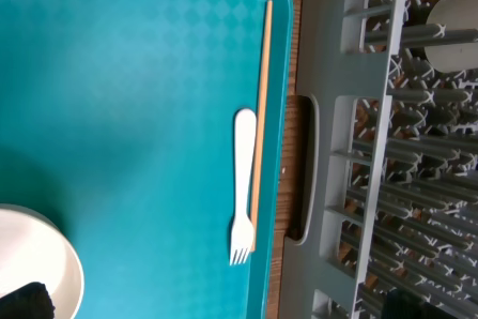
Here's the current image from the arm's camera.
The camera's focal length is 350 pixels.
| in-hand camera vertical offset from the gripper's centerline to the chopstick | 0.077 m up |
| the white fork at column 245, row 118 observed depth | 0.319 m |
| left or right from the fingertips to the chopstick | right |
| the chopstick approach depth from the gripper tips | 0.270 m |
